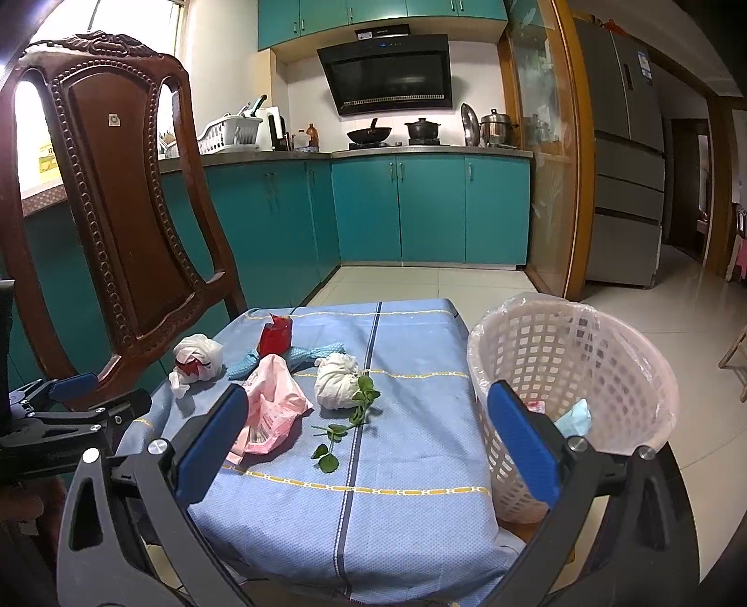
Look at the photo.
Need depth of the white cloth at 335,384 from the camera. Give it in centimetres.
It's roughly 28.7cm from the lens.
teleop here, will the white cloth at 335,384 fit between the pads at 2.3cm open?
no
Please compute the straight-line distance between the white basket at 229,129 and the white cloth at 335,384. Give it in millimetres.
It's about 1079mm.
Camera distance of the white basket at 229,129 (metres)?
0.860m, roughly.
